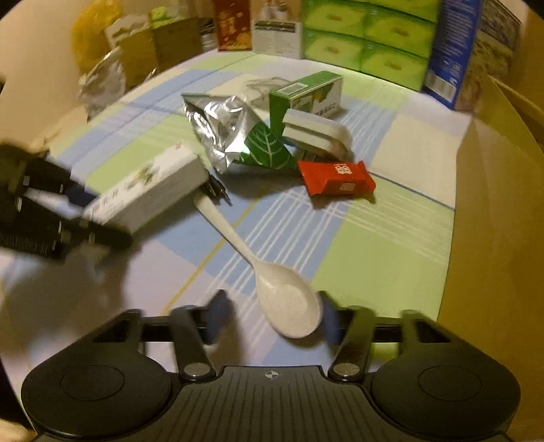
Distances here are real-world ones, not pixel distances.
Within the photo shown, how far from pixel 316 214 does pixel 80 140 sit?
40.1 centimetres

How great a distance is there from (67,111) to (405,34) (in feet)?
5.73

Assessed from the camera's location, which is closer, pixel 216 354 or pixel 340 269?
pixel 216 354

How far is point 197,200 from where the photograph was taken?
21.6cm

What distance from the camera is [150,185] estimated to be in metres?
0.18

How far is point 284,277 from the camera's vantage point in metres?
0.14

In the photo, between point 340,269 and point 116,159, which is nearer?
point 340,269

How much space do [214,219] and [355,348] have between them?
16.2 centimetres

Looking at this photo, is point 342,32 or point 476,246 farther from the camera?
point 342,32

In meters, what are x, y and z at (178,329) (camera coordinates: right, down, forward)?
(-0.031, 0.032, 0.078)

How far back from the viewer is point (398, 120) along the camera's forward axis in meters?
0.31

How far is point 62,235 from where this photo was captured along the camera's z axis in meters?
0.11

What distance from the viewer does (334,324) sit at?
0.10m

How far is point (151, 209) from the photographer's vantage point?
7.51 inches

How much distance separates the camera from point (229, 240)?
0.20 m

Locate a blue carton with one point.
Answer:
(456, 51)

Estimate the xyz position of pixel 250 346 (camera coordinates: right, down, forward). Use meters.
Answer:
(-0.012, 0.070, 0.149)

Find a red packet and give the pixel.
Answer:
(337, 177)

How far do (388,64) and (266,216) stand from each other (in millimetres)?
421
